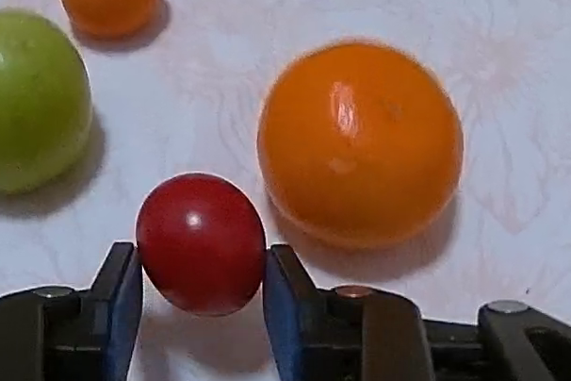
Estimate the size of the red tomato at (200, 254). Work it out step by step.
Physical size ≈ 2.9 cm
Edges: (200, 173), (200, 314)
Size in pixels = 314 - 173 = 141 px
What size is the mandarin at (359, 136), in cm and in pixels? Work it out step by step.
Physical size ≈ 5.7 cm
Edges: (359, 41), (359, 249)
Size in pixels = 249 - 41 = 208 px
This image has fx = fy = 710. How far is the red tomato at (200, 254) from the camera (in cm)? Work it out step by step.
Depth = focal length × physical size / size in pixels = 710 × 2.9 / 141 = 14.6 cm
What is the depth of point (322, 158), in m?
0.18
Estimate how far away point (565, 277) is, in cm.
18.5
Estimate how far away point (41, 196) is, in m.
0.21
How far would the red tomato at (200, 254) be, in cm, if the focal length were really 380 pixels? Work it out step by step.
Depth = focal length × physical size / size in pixels = 380 × 2.9 / 141 = 7.8 cm
